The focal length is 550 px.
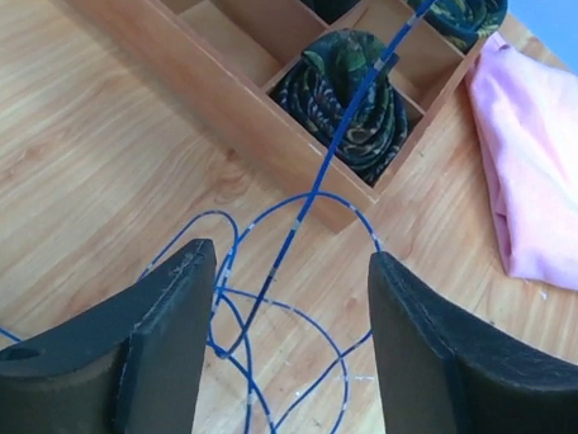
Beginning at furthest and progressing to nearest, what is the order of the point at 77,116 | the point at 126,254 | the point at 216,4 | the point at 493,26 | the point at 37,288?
the point at 493,26 → the point at 216,4 → the point at 77,116 → the point at 126,254 → the point at 37,288

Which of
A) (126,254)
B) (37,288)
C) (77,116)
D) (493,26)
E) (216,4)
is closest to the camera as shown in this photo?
(37,288)

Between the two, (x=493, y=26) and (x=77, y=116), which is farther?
(x=493, y=26)

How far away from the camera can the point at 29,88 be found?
29.5cm

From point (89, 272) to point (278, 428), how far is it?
12.0cm

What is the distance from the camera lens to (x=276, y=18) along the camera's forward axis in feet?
1.194

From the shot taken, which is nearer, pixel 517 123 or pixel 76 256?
pixel 76 256

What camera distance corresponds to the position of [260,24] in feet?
1.226

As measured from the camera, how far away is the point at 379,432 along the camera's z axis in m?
0.298

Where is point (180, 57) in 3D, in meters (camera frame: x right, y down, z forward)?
(-0.062, -0.091, 0.309)

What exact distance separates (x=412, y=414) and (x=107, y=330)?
0.052 metres

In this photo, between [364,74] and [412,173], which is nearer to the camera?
[364,74]

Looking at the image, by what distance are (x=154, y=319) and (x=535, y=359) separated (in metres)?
0.060

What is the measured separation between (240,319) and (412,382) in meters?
0.205

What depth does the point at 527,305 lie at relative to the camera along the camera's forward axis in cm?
38.7

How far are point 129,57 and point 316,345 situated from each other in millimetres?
204

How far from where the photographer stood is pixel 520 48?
54.5cm

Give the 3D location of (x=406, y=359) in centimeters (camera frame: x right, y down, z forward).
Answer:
(2.1, 2.5, 9.8)

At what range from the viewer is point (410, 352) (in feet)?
0.312

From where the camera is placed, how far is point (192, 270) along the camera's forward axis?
12.1 cm

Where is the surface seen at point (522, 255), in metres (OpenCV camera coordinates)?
(0.163, 0.027, 0.380)

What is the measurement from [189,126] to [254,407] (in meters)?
0.164

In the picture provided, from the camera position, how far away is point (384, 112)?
315mm
